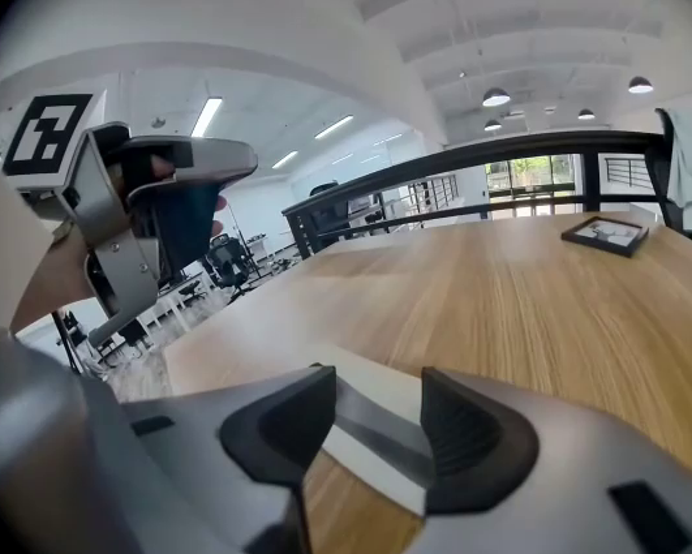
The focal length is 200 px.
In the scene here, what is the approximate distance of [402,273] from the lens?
1.260ft

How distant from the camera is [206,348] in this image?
35.8 cm

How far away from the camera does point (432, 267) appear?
36.1cm

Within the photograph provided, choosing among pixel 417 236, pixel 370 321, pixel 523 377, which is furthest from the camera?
pixel 417 236

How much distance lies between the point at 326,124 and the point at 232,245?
3.935 metres

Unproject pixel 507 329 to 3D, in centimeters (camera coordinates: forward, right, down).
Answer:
(16.1, 16.6, 5.6)

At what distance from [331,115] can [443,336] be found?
221.90 inches

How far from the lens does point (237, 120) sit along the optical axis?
3.404 m

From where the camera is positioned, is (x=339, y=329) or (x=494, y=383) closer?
(x=494, y=383)

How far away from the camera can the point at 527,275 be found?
0.220 meters

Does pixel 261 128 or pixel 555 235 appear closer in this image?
pixel 555 235

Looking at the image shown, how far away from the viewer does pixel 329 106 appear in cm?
374.0

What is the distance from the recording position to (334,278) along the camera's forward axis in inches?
19.38

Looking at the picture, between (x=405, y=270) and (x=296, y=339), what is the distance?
9.81 inches

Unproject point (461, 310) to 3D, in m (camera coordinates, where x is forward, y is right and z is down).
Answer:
(0.218, 0.144, 0.043)

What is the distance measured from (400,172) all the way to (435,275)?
600 mm

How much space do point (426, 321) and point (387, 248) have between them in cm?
39.5

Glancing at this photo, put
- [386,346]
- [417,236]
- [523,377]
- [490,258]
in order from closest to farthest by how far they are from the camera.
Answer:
1. [523,377]
2. [386,346]
3. [490,258]
4. [417,236]

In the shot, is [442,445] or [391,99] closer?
[442,445]

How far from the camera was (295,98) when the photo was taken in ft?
10.720

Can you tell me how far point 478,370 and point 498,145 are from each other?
2.441ft

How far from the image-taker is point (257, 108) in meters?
3.247

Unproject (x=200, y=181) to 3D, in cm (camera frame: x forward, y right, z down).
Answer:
(11.5, -10.3, -6.4)
